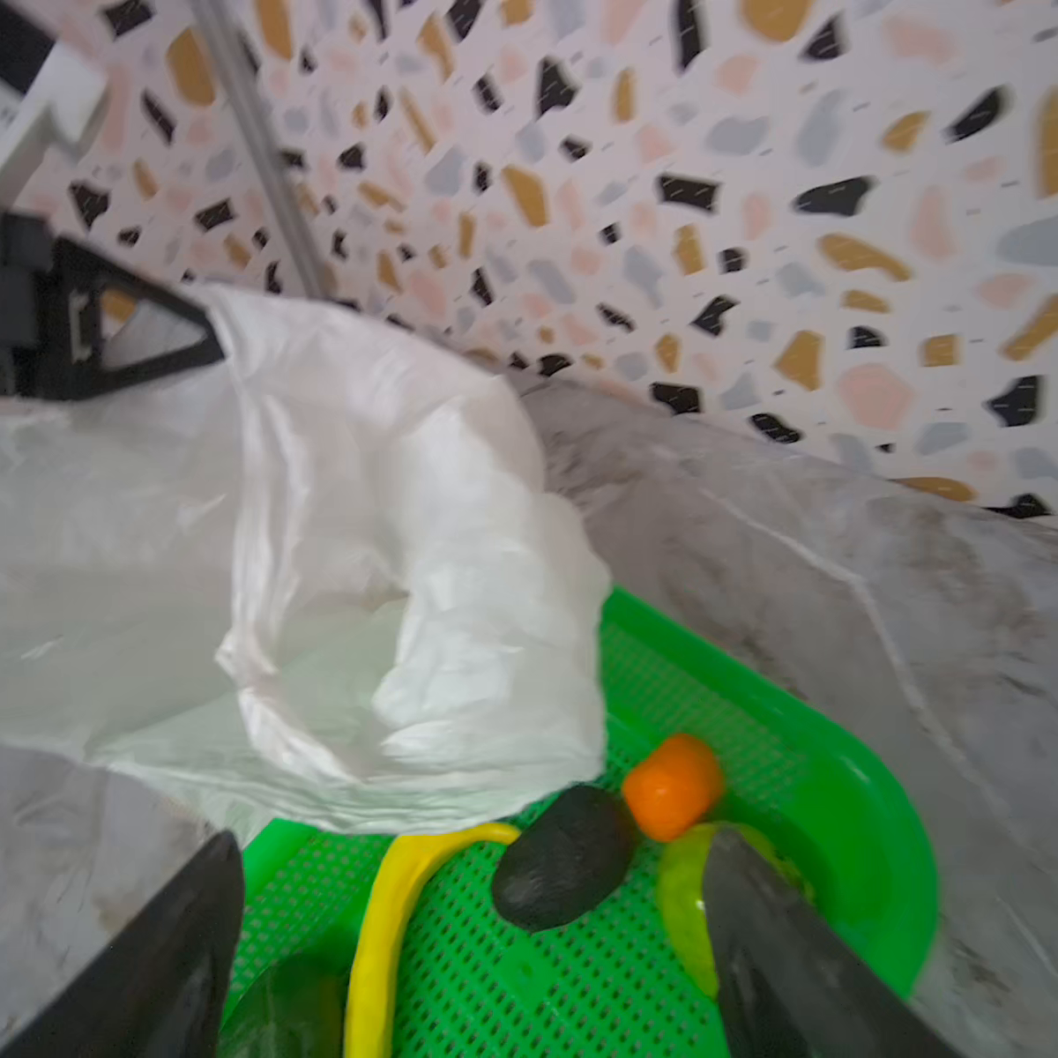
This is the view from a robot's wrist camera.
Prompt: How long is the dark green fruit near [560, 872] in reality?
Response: 3.5 in.

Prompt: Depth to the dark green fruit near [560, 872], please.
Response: 13.0 in.

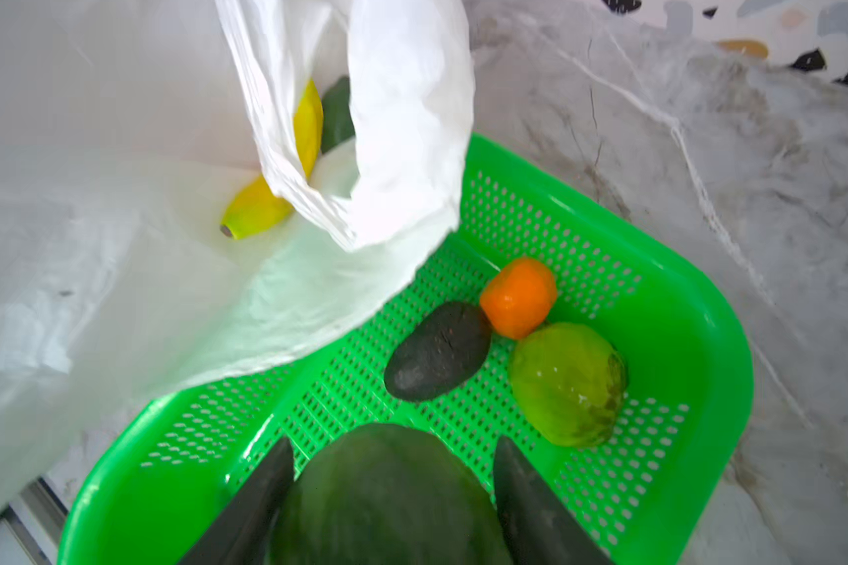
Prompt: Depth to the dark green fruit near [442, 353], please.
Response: 9.5 in.

